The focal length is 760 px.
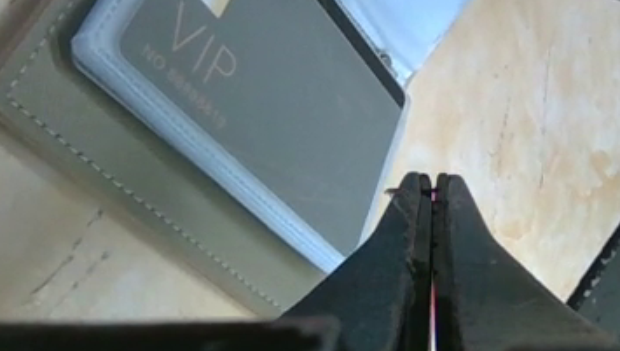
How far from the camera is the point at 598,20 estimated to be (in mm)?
362

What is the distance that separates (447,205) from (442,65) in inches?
5.40

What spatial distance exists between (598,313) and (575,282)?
31 mm

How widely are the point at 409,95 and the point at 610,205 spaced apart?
0.197 meters

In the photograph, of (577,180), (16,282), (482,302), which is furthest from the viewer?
(577,180)

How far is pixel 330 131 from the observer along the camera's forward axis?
189 mm

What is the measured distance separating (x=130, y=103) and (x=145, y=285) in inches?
1.67

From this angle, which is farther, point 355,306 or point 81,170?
point 81,170

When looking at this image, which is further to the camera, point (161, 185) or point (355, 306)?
point (161, 185)

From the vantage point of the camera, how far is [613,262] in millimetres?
385

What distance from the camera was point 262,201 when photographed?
0.561 ft

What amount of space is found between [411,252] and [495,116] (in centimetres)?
19.0

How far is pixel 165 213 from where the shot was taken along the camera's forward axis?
0.165 m

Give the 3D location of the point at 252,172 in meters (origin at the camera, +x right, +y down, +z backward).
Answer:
(-0.012, -0.001, -0.168)

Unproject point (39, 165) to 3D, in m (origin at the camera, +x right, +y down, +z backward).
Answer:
(-0.049, -0.002, -0.150)

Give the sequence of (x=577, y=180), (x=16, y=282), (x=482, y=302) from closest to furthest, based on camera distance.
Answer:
(x=482, y=302) < (x=16, y=282) < (x=577, y=180)

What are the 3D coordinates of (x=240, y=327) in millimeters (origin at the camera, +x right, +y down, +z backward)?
(-3, 7, -38)

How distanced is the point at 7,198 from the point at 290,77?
0.064 m

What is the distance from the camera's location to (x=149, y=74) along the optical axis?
14.8cm

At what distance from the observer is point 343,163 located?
0.192m

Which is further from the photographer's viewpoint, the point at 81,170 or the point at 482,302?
the point at 81,170

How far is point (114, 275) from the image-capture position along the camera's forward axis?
164 millimetres

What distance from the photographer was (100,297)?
0.532 ft
